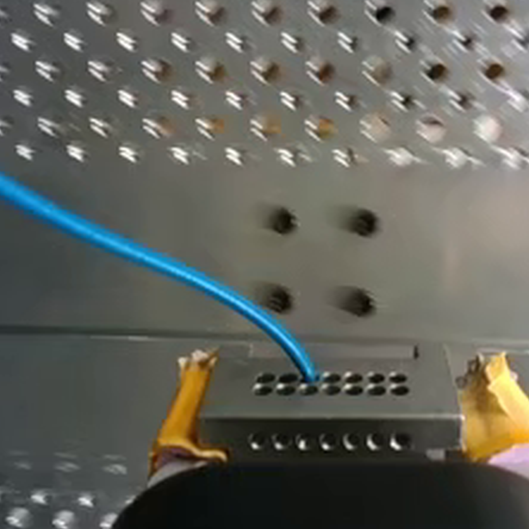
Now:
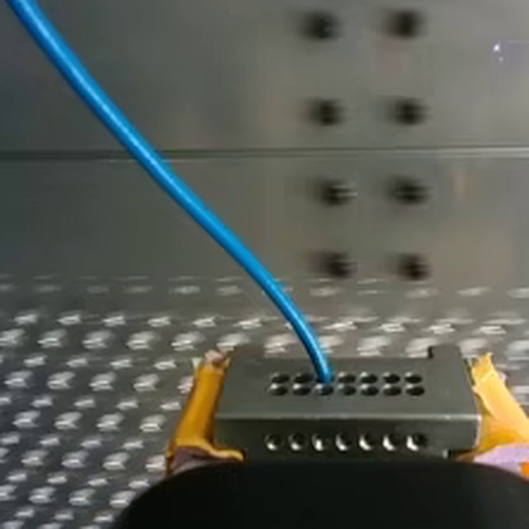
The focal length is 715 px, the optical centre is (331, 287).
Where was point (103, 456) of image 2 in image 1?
out of view
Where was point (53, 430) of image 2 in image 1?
out of view
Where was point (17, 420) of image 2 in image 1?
out of view
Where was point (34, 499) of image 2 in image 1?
out of view
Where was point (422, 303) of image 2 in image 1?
hidden
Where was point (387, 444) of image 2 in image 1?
moved
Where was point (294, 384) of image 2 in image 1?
on the gripper
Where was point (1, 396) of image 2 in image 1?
out of view
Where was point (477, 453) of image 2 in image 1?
on the gripper
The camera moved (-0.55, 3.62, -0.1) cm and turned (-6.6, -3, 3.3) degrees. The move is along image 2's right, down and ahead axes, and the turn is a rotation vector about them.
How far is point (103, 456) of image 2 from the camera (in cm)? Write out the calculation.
Same point in image 1: out of view, so can't triangulate
Depth ≈ 33.1 cm
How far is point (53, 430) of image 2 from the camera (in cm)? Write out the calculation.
Same point in image 1: out of view, so can't triangulate
Depth ≈ 33.0 cm
